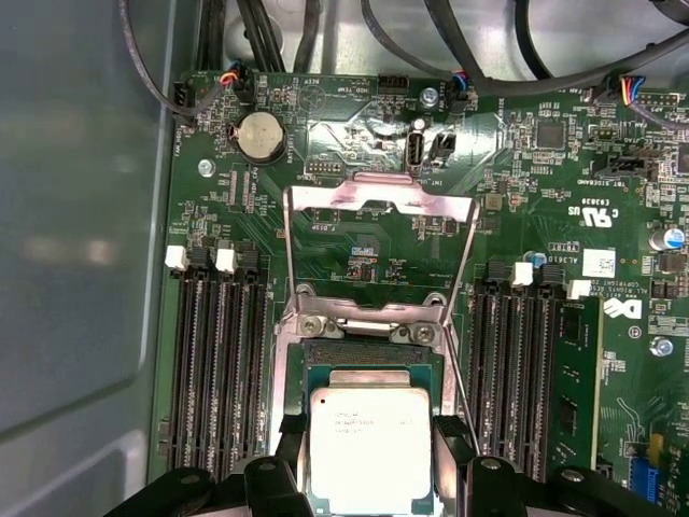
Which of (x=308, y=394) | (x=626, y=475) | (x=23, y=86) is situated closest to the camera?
(x=23, y=86)

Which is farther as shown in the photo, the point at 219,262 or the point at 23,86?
the point at 219,262

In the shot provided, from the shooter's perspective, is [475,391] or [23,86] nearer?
[23,86]

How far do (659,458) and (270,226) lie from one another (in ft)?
0.585

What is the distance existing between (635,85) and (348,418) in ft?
0.533

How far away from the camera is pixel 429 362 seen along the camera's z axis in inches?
6.90

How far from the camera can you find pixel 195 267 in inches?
6.73

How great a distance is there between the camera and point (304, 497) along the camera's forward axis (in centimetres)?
9.2

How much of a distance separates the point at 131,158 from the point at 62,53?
0.146 ft

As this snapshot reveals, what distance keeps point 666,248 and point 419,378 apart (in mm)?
113

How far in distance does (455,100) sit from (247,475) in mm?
151

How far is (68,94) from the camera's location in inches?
4.91

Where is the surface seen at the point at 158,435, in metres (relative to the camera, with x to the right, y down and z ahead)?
(-0.080, 0.074, 0.182)

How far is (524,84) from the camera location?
0.170m

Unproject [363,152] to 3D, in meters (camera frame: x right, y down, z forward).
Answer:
(0.008, -0.048, 0.183)

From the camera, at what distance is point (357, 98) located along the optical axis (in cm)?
18.3

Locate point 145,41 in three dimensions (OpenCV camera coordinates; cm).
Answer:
(-7.8, -8.7, 16.5)

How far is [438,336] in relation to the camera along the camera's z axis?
6.91 inches

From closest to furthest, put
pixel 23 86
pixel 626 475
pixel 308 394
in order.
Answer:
pixel 23 86 → pixel 308 394 → pixel 626 475

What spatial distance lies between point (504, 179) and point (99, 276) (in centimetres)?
16.1

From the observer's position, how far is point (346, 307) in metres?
0.175

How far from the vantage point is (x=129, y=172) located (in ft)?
0.527
